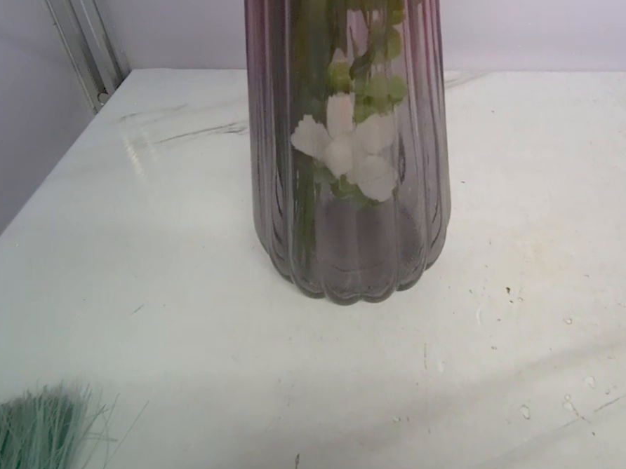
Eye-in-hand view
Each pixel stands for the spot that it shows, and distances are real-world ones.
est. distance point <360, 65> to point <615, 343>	17 cm.
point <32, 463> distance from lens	20 cm.
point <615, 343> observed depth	21 cm.
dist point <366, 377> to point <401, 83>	12 cm.
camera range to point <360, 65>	18 cm.
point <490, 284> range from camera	24 cm.
